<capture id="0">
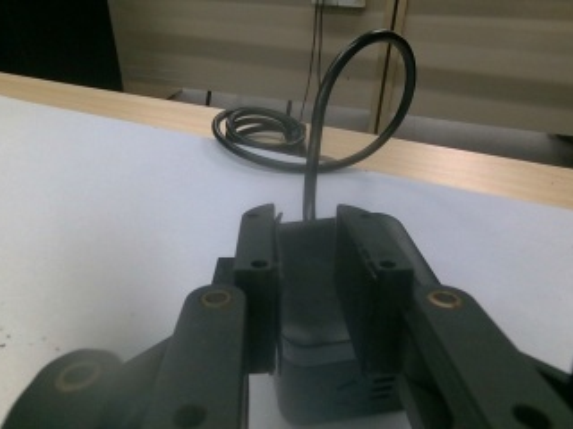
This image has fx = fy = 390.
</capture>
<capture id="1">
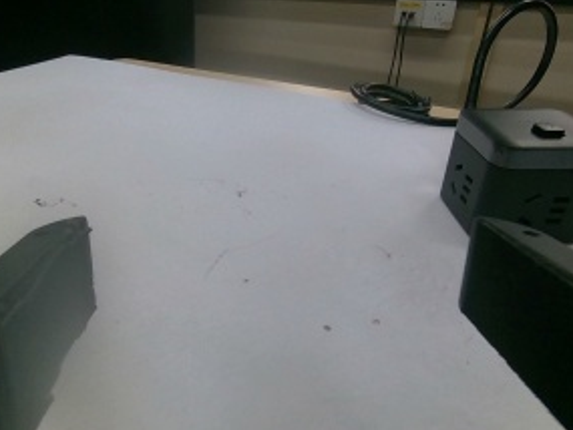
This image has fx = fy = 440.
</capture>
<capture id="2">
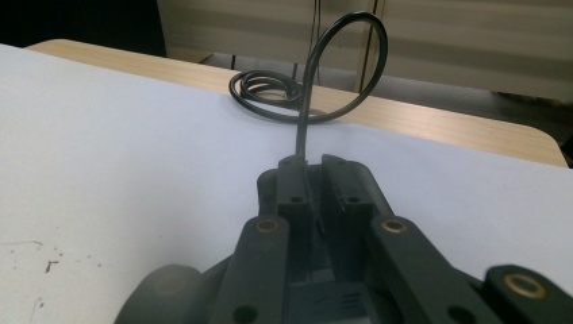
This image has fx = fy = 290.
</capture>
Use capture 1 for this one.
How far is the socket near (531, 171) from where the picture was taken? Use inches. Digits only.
8.9
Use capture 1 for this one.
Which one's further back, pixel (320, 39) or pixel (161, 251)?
pixel (320, 39)
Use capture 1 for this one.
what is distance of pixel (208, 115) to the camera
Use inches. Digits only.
16.2
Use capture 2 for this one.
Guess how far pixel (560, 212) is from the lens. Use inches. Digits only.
8.0
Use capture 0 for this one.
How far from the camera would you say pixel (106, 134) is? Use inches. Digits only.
13.6
